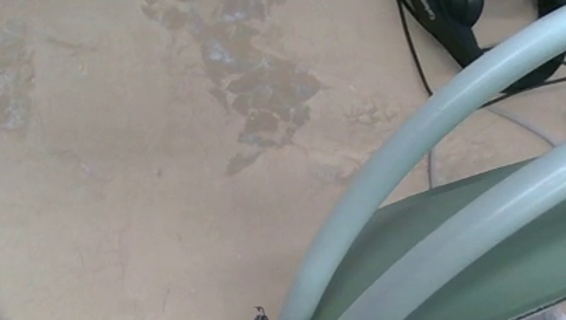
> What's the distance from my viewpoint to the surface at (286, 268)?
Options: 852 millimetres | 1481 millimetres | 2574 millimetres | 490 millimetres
490 millimetres
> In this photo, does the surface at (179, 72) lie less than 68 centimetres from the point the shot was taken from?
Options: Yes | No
Yes
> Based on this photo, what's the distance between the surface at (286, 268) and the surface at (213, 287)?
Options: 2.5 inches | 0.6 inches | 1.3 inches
2.5 inches
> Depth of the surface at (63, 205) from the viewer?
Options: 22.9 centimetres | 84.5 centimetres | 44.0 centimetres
44.0 centimetres
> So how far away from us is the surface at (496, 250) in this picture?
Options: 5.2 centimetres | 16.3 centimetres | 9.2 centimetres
9.2 centimetres
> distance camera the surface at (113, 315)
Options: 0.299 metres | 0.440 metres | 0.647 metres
0.440 metres
